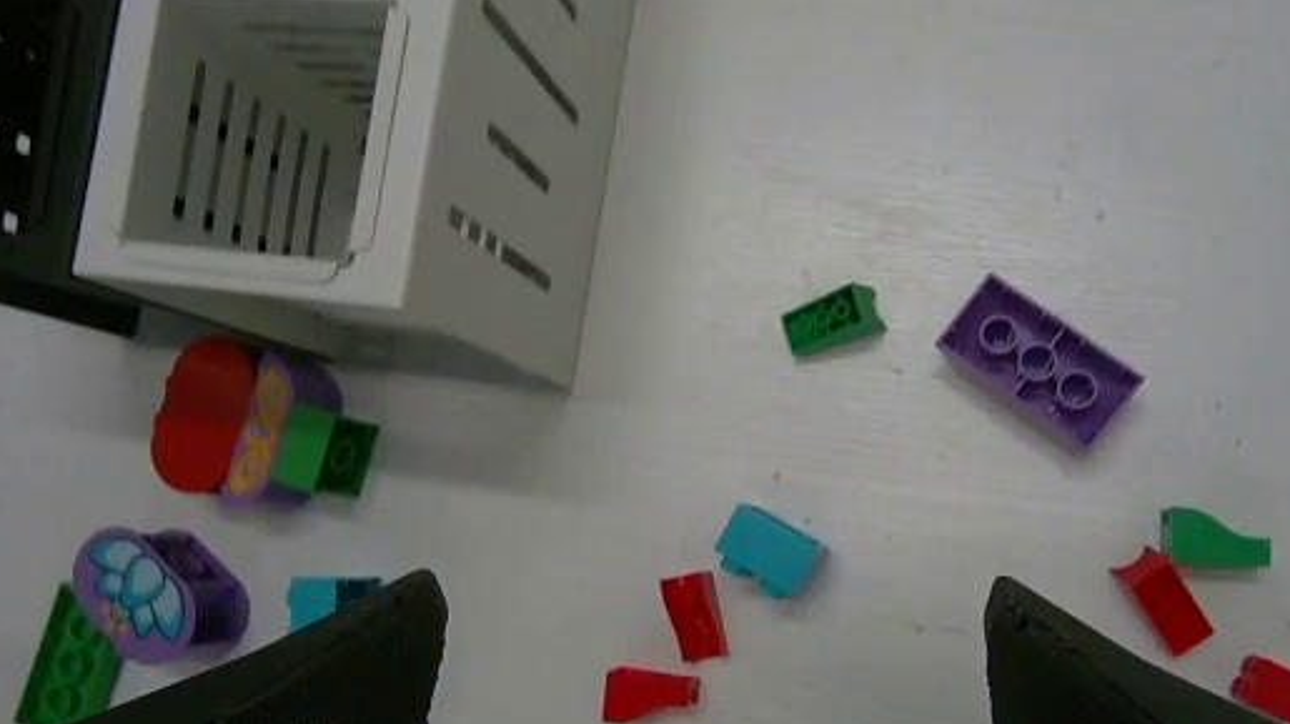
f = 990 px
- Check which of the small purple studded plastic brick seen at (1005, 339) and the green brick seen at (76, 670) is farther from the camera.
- the green brick
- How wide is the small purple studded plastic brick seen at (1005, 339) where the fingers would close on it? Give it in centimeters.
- about 3.3 centimeters
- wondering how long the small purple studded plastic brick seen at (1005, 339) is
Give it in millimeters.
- about 63 millimeters
